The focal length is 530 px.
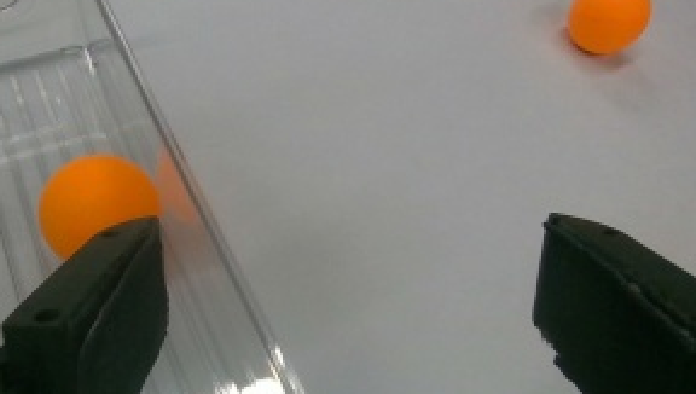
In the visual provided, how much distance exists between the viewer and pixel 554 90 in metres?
0.294

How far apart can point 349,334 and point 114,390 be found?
134 mm

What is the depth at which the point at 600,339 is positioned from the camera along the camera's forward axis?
0.231 feet

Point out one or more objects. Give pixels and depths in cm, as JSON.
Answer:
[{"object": "ball", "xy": [95, 204], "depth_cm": 16.0}]

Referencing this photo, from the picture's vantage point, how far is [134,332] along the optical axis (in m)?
0.075

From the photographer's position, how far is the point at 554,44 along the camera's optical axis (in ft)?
1.036

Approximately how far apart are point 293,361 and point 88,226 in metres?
0.084

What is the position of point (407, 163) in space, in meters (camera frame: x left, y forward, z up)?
(-0.026, 0.246, 0.015)

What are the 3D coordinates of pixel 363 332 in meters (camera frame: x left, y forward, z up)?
(-0.005, 0.196, -0.051)

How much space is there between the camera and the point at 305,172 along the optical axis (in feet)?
0.760

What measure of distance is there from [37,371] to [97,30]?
9.41 inches

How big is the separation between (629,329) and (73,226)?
0.505 feet

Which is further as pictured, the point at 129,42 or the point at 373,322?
the point at 129,42

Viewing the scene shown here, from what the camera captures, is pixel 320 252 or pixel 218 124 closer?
pixel 320 252

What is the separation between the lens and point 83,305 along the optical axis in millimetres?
64

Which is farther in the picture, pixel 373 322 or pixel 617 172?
pixel 617 172

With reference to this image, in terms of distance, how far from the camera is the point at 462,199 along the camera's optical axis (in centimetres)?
24.0

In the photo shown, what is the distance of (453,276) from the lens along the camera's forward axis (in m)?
0.217
